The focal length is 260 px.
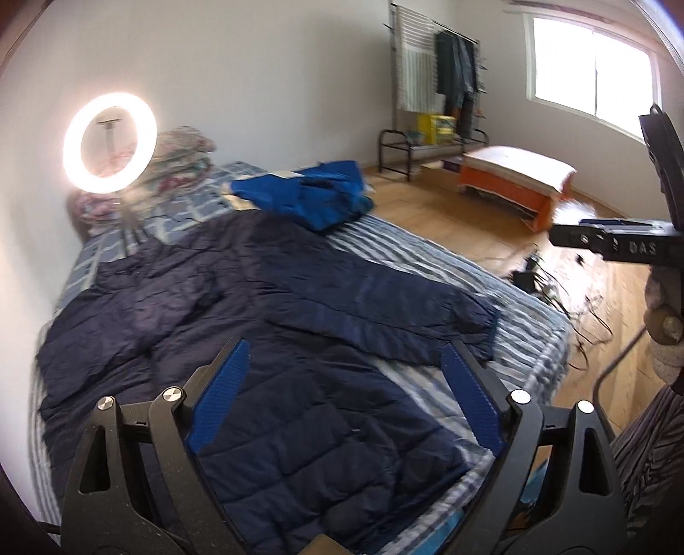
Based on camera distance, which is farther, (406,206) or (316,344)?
(406,206)

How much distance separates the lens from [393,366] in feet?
1.021

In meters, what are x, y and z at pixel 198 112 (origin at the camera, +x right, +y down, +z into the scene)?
(-0.815, -0.910, 1.127)

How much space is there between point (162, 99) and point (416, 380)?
1.672 metres

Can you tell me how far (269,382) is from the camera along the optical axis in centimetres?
27.8

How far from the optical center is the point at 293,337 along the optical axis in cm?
34.5

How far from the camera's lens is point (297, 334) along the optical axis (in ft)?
1.145

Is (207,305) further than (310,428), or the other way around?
(207,305)

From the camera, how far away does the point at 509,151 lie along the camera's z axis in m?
1.869

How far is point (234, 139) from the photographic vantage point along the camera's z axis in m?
1.337

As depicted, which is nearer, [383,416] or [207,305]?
[383,416]

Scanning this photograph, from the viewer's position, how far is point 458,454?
0.190m

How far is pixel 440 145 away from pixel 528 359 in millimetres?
2405

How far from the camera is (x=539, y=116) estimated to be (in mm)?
2065

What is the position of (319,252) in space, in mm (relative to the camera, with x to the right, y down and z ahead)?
(-43, -38, 496)

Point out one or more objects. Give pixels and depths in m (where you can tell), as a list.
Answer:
- tripod [109,143]
- navy puffer jacket [274,342]: 0.336 m
- striped bed [428,265]: 0.501 m

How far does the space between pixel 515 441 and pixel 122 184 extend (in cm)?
76.2

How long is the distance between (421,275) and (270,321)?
0.916ft
